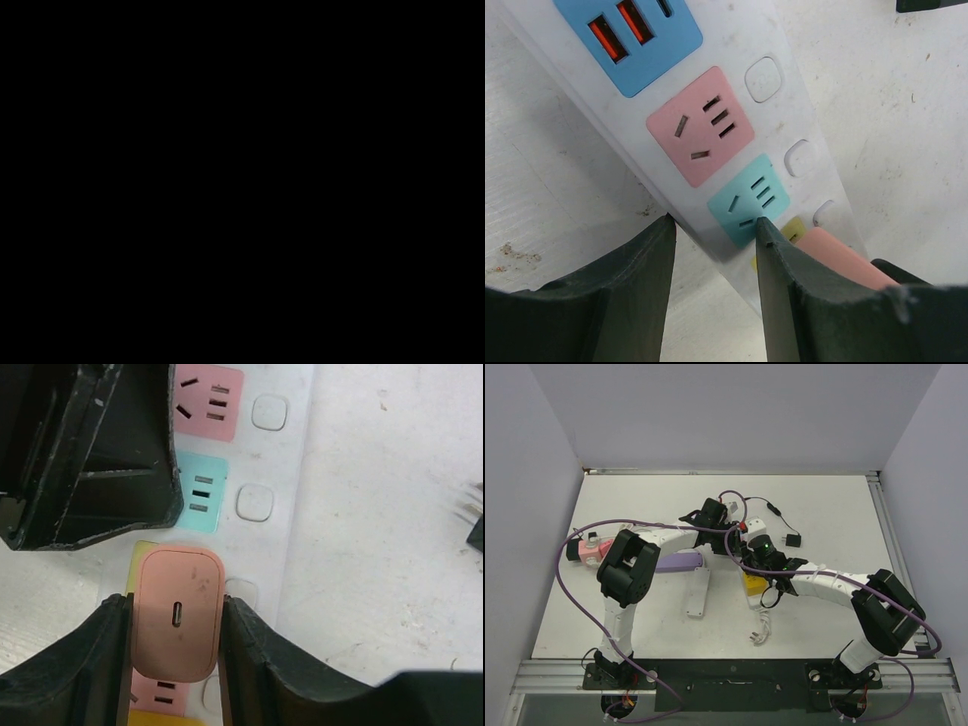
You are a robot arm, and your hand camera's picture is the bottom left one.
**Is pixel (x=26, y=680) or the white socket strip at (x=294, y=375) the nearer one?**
Looking at pixel (x=26, y=680) and the white socket strip at (x=294, y=375), what sits nearer the lens is pixel (x=26, y=680).

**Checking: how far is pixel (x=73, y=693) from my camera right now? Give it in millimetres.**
In camera coordinates, pixel (x=73, y=693) has a depth of 67 mm.

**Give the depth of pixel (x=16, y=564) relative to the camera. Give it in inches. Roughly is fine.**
The distance between the lens and pixel (x=16, y=564) is 8 in.

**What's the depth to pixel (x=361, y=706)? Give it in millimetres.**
From the viewpoint of this photo, pixel (x=361, y=706) is 43 mm away.

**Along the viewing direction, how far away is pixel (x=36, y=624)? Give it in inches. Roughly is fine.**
The range from the camera to pixel (x=36, y=624) is 8 in.

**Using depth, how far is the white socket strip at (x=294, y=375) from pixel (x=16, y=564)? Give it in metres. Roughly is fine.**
Taking depth into account, the white socket strip at (x=294, y=375) and pixel (x=16, y=564) are 0.16 m apart.

